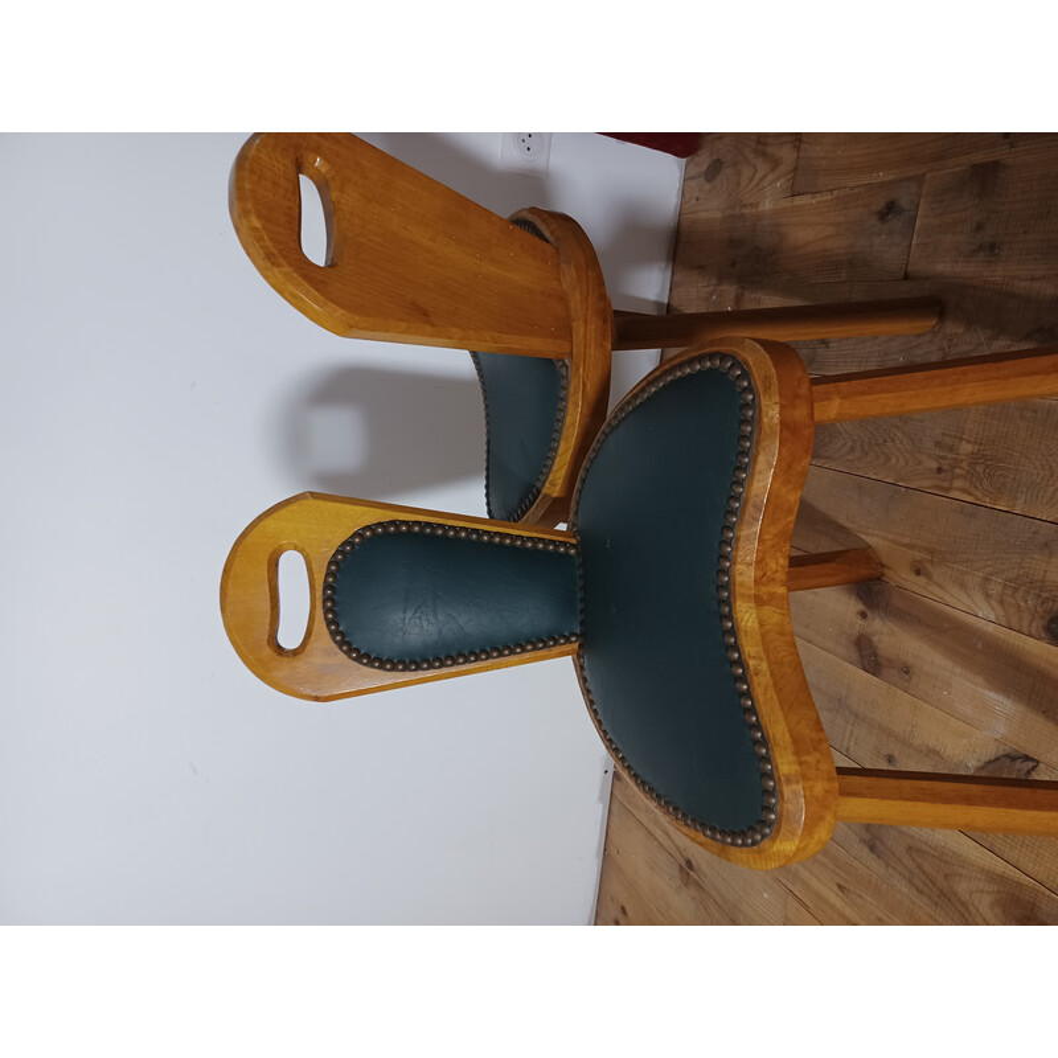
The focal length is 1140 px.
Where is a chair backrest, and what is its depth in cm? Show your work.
Pixel: (398, 595)
Edge pixels: (221, 598), (575, 593)
Size in pixels = √((575 − 221)² + (598 − 593)²) = 354 px
Actual size ≈ 31.9 cm
Depth = focal length × actual size ÷ size in pixels = 1140 × 31.9 ÷ 354 = 102.7 cm
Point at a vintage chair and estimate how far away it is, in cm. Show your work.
Pixel: (484, 298)
Edge pixels: (230, 203), (923, 329)
Size in pixels = √((923 − 230)² + (329 − 203)²) = 704 px
Actual size ≈ 60.7 cm
Depth = focal length × actual size ÷ size in pixels = 1140 × 60.7 ÷ 704 = 98.3 cm
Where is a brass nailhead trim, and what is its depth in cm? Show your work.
Pixel: (721, 595)
Edge pixels: (685, 361), (721, 841)
Size in pixels = √((721 − 685)² + (841 − 361)²) = 481 px
Actual size ≈ 34.9 cm
Depth = focal length × actual size ÷ size in pixels = 1140 × 34.9 ÷ 481 = 82.7 cm
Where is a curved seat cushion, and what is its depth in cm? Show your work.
Pixel: (672, 597)
Edge pixels: (660, 378), (692, 827)
Size in pixels = √((692 − 660)² + (827 − 378)²) = 450 px
Actual size ≈ 35.2 cm
Depth = focal length × actual size ÷ size in pixels = 1140 × 35.2 ÷ 450 = 89.2 cm
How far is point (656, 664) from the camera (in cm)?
91.8
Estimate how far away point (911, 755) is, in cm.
127.0
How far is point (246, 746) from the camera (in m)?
1.468
